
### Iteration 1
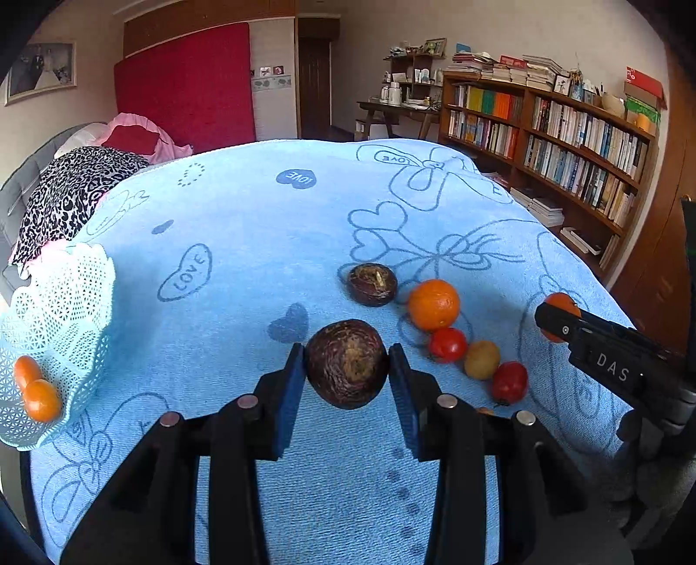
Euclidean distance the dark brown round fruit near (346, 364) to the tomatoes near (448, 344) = 0.087 m
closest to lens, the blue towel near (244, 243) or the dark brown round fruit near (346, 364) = the dark brown round fruit

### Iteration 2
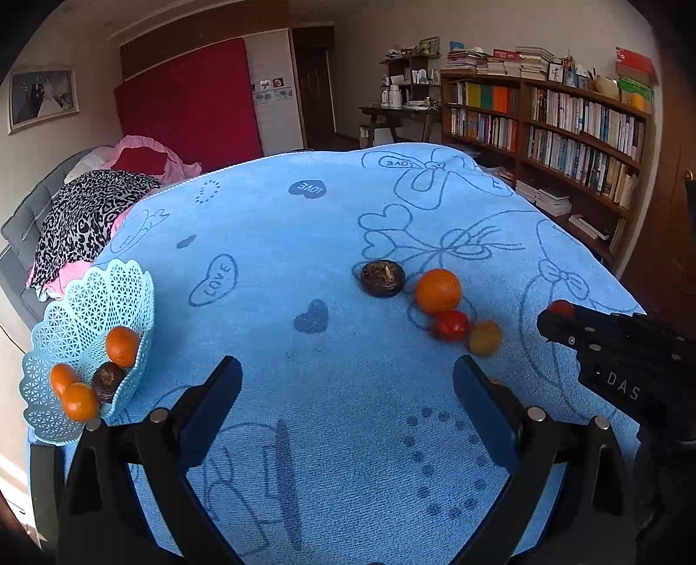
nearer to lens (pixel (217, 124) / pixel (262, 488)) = pixel (262, 488)
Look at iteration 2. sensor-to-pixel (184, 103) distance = 2.261 m

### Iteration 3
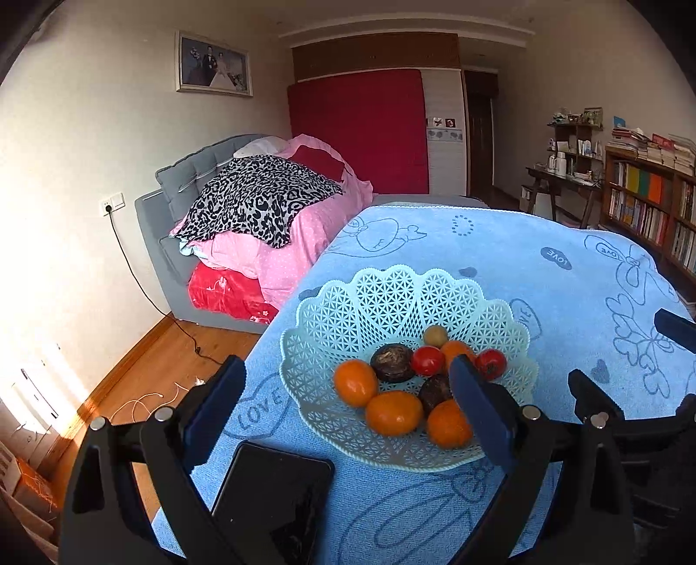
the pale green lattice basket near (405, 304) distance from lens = 0.289 m
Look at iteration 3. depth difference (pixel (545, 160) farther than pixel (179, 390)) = 1.385 m
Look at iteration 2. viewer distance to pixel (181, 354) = 0.201 m
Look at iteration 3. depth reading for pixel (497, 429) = 0.064 m
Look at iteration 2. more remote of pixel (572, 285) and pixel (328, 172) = pixel (328, 172)
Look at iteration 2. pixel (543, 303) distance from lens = 0.211 m
